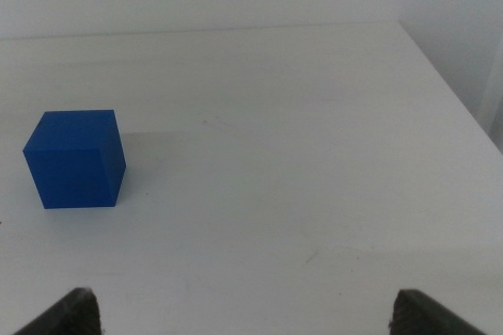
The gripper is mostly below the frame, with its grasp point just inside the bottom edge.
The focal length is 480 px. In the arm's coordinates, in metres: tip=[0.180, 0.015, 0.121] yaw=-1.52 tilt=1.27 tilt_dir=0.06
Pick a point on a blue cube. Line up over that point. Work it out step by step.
Blue cube: at (76, 158)
Where the gripper would land: below the picture
Error right in the picture ≈ -0.105 m
Error up in the picture ≈ 0.193 m
Picture right, in the arm's axes = (cos(yaw), sin(yaw)) = (cos(-1.52), sin(-1.52)) = (0.051, -0.999)
Picture up, in the arm's axes = (-sin(yaw), cos(yaw)) = (0.999, 0.051)
Move = error right × picture right + error up × picture up = -0.105 × (0.051, -0.999) + 0.193 × (0.999, 0.051) = (0.187, 0.115) m
Goal = tip + move = (0.180, 0.015) + (0.187, 0.115) = (0.367, 0.130) m
Length of the move = √(0.187² + 0.115²) = 0.220 m
Lined up to begin with (within 0.02 m)? 0.220 ≥ 0.02, so no
